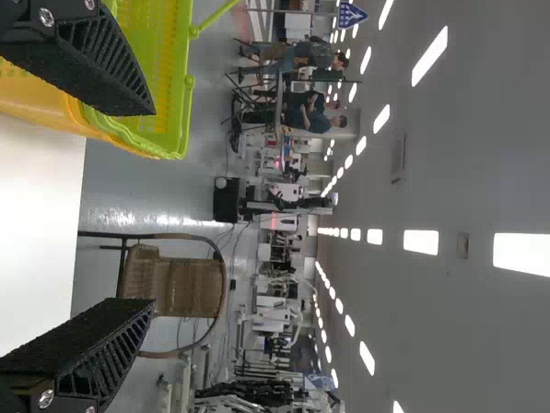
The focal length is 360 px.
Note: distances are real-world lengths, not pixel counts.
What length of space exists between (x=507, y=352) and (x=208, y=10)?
4.240m

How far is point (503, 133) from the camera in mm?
2899

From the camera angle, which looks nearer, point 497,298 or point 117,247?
point 117,247

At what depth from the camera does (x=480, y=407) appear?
2924 millimetres

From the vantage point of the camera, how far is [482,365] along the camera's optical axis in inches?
116.28

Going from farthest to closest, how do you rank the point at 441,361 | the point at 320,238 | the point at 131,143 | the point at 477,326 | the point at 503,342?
the point at 320,238, the point at 441,361, the point at 477,326, the point at 503,342, the point at 131,143

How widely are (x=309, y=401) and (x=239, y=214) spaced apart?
237.8 cm

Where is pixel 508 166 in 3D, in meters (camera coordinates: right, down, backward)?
(1.842, -0.318, -2.806)

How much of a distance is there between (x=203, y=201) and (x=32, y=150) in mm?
3592

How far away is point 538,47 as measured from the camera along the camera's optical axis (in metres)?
2.549

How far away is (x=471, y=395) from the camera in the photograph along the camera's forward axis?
10.116 feet

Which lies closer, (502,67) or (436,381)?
(502,67)

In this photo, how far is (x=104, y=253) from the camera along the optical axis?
2.119 metres

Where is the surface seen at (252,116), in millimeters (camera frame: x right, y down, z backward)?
(-353, -1446, -5838)

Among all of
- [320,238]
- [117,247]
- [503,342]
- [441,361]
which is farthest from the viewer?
[320,238]

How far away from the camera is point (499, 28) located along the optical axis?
306.4 centimetres

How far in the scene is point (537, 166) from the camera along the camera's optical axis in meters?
2.460

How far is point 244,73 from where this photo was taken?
5386 mm

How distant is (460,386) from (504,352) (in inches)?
33.37

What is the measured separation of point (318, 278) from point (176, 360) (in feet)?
18.292

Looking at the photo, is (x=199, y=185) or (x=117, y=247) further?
(x=199, y=185)

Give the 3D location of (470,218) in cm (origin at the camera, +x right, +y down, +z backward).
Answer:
(182.8, 11.7, -334.2)

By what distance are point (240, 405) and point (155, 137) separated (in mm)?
3559
